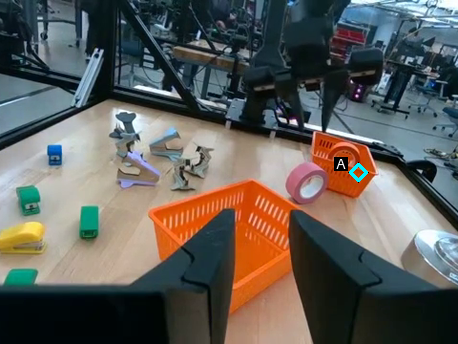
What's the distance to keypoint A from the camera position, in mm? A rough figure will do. 512
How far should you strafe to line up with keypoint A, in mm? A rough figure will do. right by 192
